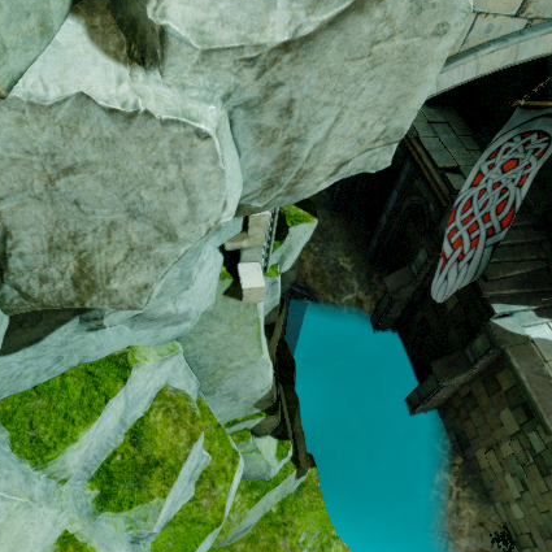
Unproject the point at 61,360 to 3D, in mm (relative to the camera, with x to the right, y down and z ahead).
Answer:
(-2389, 956, 5046)

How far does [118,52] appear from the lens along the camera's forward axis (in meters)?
2.50

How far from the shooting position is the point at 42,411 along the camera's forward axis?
16.1ft

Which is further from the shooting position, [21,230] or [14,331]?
[14,331]

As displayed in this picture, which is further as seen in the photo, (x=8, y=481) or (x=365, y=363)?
(x=365, y=363)

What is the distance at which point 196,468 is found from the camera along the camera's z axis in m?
6.43

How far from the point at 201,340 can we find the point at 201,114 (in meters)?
5.01

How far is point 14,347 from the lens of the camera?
14.8 feet

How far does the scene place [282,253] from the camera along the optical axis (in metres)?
8.14

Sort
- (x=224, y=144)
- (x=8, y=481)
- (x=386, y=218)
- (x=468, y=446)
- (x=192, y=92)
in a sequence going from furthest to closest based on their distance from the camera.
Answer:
(x=386, y=218) → (x=468, y=446) → (x=8, y=481) → (x=224, y=144) → (x=192, y=92)

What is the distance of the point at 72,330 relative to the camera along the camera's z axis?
4796 mm

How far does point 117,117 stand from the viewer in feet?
7.76

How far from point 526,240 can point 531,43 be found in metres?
7.43

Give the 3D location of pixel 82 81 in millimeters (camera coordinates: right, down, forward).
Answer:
(-1016, -1043, 2352)

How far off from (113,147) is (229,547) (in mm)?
9350

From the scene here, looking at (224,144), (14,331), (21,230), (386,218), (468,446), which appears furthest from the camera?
(386,218)

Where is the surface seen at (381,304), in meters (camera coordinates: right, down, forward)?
(3.99, 1.07, 15.19)

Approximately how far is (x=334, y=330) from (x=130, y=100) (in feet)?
47.5

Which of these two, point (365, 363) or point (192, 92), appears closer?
point (192, 92)

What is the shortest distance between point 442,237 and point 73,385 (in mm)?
10333

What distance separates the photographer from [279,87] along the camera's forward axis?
258cm

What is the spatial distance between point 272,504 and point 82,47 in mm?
9692

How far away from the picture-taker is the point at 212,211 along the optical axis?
9.62 ft
